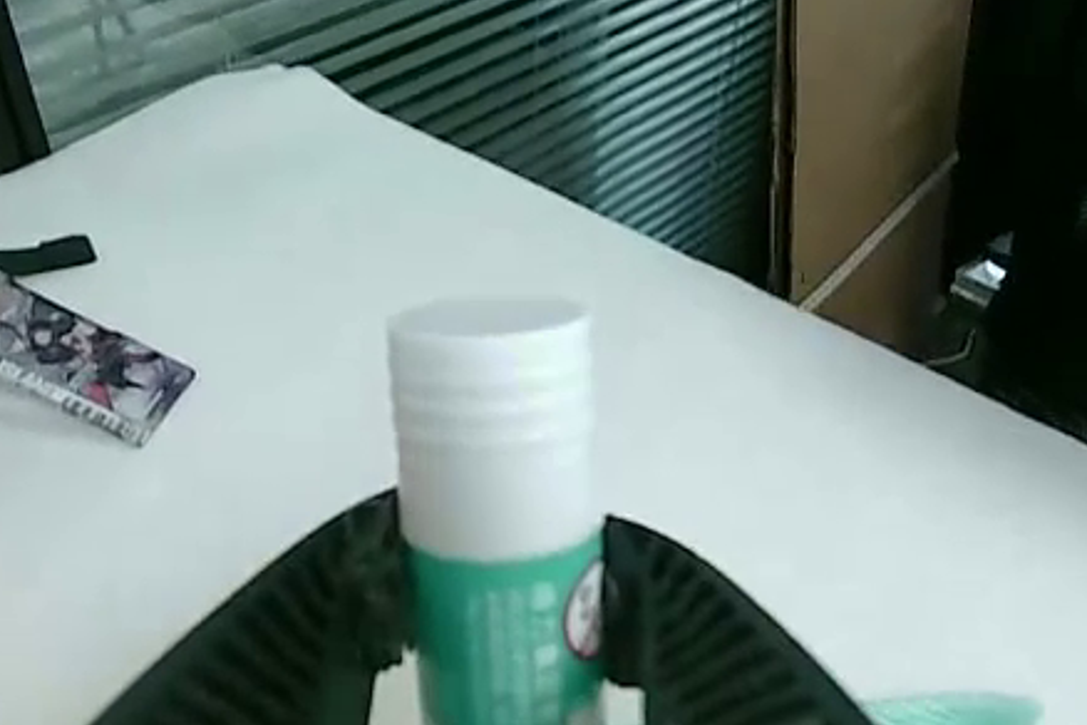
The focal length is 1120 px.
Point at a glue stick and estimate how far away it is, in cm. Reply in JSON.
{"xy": [497, 430], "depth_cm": 11.8}
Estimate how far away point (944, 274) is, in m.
1.527
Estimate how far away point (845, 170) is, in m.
1.194
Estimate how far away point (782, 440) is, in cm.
47.6
